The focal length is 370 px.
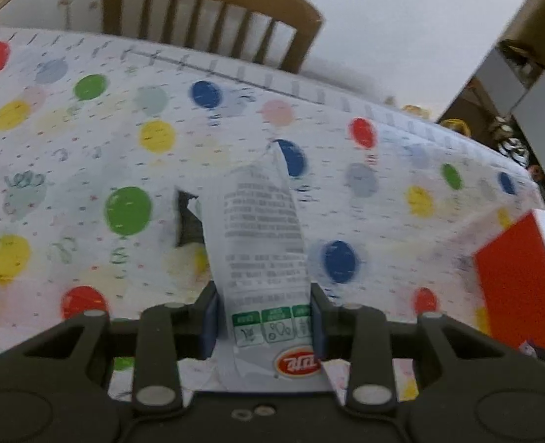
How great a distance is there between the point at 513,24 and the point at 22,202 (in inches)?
126.68

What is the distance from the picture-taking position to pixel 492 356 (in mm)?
74

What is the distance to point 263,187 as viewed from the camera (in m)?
0.150

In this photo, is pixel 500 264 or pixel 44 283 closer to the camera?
pixel 44 283

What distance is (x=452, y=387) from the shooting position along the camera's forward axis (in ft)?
0.197

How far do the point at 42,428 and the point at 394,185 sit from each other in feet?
1.437

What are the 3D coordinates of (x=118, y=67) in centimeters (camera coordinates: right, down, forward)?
(-18.7, -18.6, 39.1)

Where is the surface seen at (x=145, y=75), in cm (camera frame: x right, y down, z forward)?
(-15.3, -17.4, 39.8)

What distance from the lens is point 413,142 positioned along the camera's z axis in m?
0.493

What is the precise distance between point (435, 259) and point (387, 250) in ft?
0.221

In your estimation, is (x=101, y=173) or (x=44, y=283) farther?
(x=101, y=173)

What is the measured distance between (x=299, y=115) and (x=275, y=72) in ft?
0.273

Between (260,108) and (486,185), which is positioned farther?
(486,185)

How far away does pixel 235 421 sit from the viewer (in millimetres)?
56

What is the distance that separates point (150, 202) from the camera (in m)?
0.318

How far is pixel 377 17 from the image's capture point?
0.988m

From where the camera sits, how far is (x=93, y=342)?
7.8 cm

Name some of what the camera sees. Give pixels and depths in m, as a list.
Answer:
- balloon tablecloth (28, 145): 0.304 m
- white snack packet (262, 233): 0.143 m
